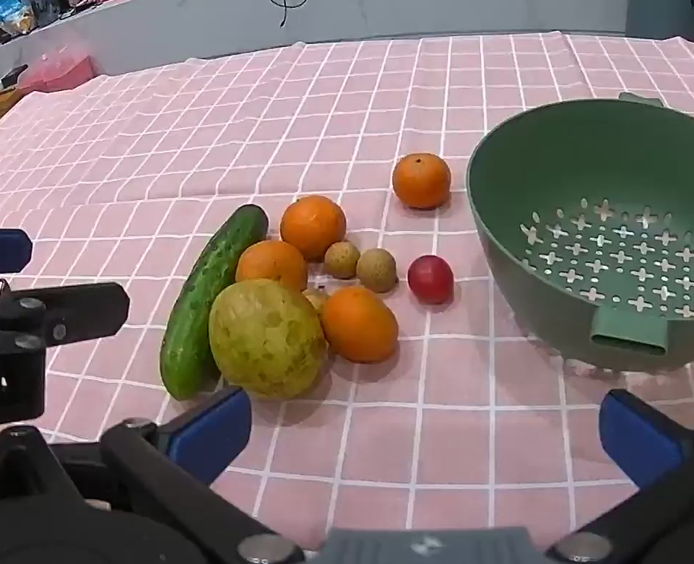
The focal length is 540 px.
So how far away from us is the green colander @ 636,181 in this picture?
13.3 in
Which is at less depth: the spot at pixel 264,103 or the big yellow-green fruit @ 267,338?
the big yellow-green fruit @ 267,338
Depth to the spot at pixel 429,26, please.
65.7 in
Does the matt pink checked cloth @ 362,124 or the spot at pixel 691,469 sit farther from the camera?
the matt pink checked cloth @ 362,124
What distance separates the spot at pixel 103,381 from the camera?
13.3 in
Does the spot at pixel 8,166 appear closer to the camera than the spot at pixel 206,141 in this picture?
no
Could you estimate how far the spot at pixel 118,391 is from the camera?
13.0 in
